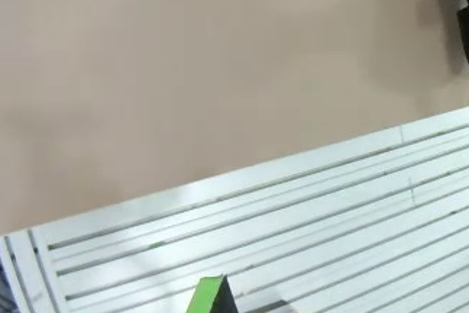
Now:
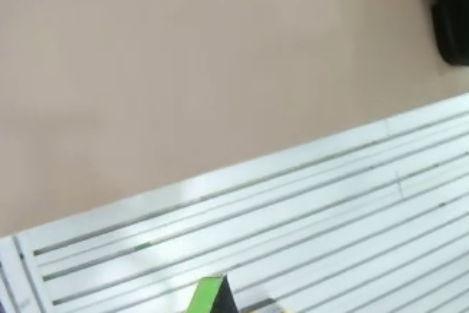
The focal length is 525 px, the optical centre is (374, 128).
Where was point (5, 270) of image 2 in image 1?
[18, 263]
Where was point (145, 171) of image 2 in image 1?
[165, 169]
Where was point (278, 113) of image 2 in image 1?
[298, 116]
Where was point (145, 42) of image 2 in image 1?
[169, 41]
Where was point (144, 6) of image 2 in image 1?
[168, 4]
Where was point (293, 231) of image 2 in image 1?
[306, 234]
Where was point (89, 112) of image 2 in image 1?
[110, 108]
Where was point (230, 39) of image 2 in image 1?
[253, 41]
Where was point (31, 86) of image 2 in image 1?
[52, 80]
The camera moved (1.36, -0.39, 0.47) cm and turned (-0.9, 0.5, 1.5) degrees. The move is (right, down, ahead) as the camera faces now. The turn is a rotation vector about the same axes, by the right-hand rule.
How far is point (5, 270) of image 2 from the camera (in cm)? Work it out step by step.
Same point in image 1: (18, 263)
Lens distortion: too large to triangulate
Depth by eye ≈ 45.9 cm
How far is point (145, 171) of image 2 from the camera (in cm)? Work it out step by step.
Same point in image 1: (165, 169)
Lens distortion: too large to triangulate
Depth by eye ≈ 42.1 cm
